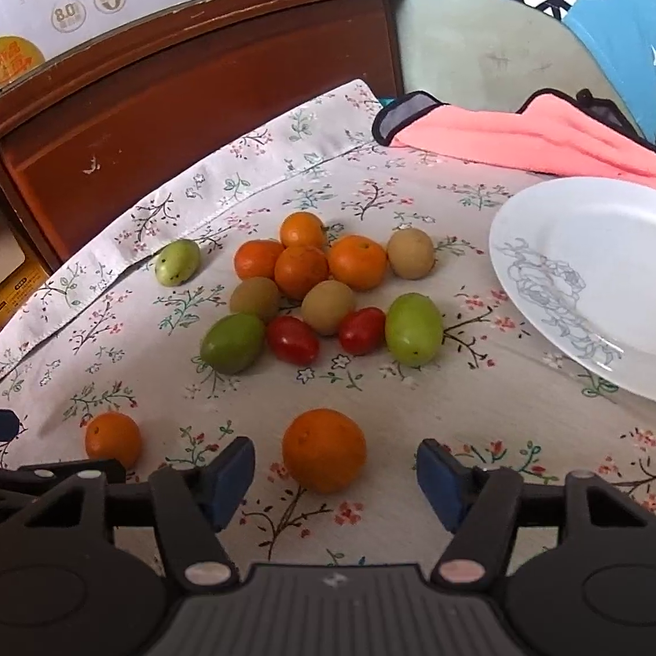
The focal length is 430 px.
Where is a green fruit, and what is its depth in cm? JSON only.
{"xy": [415, 320], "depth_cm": 19.2}
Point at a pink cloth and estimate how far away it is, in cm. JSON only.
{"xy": [550, 137], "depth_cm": 29.5}
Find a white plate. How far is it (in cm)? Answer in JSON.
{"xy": [640, 289], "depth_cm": 20.2}
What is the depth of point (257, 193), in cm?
35.3
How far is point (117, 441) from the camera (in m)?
0.182
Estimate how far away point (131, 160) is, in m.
0.315
